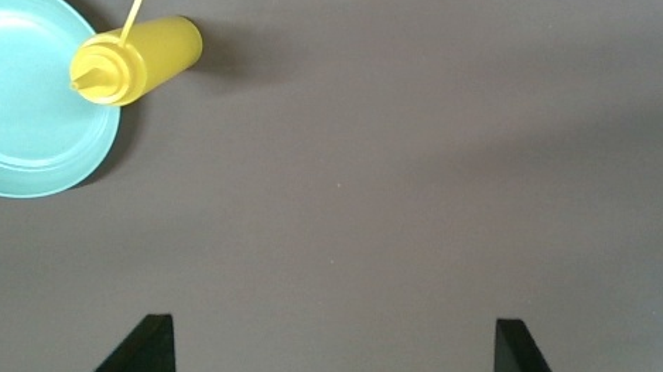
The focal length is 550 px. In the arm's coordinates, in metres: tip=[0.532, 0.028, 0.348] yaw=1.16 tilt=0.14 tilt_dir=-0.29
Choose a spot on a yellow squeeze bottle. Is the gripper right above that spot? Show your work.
Yellow squeeze bottle: at (139, 58)
Going straight down, the gripper lands at: (352, 99)
Offset right in the image ≈ -0.133 m
Offset up in the image ≈ 0.058 m
Image right, in the arm's axes = (cos(yaw), sin(yaw)) = (cos(1.16), sin(1.16)) = (0.399, 0.917)
Image up, in the arm's axes = (-sin(yaw), cos(yaw)) = (-0.917, 0.399)
Move = offset right * image right + offset up * image up = -0.133 * (0.399, 0.917) + 0.058 * (-0.917, 0.399) = (-0.106, -0.099) m
New position = tip + move = (0.532, 0.028) + (-0.106, -0.099) = (0.426, -0.071) m
Length of the move = sqrt((-0.106)^2 + (-0.099)^2) = 0.145 m
Lined up (within 0.02 m)? 0.145 >= 0.02, so no
